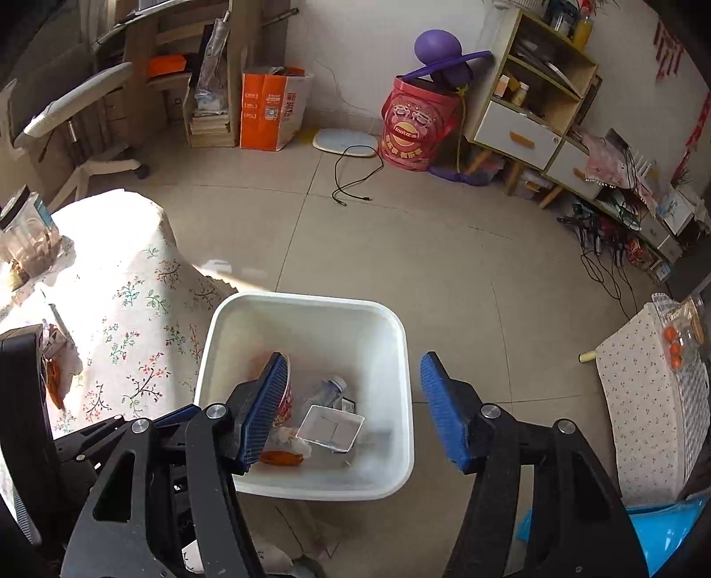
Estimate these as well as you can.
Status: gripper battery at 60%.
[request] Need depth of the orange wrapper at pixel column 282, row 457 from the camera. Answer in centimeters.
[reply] 39.3 cm
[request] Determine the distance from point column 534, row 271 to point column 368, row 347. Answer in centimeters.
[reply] 79.3 cm
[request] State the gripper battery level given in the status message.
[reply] The gripper battery is at 60%.
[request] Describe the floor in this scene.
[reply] The floor is covered in large beige-grey tiles.
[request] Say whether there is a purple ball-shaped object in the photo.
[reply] Yes, there is a purple ball-shaped object near the top.
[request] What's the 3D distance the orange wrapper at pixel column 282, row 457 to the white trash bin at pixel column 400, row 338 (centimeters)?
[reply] 30.0 cm
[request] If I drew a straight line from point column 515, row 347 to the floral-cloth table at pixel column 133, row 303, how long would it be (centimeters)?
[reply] 83.2 cm
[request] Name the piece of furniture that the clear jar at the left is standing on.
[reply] The table with the floral cloth
